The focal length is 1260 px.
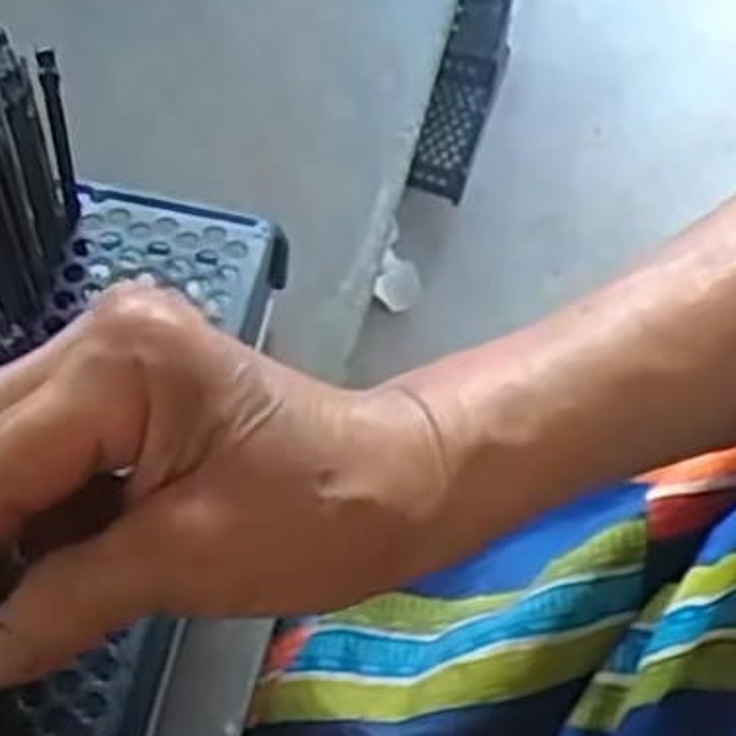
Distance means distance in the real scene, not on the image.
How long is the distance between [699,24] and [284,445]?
1.343 meters

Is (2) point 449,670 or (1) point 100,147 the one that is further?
(1) point 100,147

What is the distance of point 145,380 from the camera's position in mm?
250

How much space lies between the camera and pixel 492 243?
1.281 meters

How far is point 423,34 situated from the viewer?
2.046 ft

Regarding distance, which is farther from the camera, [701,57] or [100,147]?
[701,57]

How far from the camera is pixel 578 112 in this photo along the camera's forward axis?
1.384 m

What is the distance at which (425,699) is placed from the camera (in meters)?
0.423

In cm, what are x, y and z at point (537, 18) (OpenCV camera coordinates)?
(18.0, -37.5, 144.3)

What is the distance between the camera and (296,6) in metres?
0.631

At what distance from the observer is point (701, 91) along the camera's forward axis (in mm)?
1438

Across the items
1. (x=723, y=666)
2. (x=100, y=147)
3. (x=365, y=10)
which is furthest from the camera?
(x=365, y=10)

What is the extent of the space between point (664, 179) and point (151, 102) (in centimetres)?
86.6

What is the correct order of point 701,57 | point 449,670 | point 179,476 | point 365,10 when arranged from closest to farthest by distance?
1. point 179,476
2. point 449,670
3. point 365,10
4. point 701,57

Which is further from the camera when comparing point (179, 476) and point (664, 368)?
point (664, 368)

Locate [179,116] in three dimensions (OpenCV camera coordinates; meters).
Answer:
(-0.088, -0.116, 0.593)

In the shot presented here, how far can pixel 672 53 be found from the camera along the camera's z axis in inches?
57.46

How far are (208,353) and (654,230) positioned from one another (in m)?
1.131

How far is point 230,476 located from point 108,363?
0.109 ft

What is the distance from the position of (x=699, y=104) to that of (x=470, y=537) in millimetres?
1225

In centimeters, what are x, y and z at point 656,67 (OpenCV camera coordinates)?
(30.7, -31.9, 144.2)

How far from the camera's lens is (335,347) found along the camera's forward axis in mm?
529

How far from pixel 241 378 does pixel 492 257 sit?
3.393ft
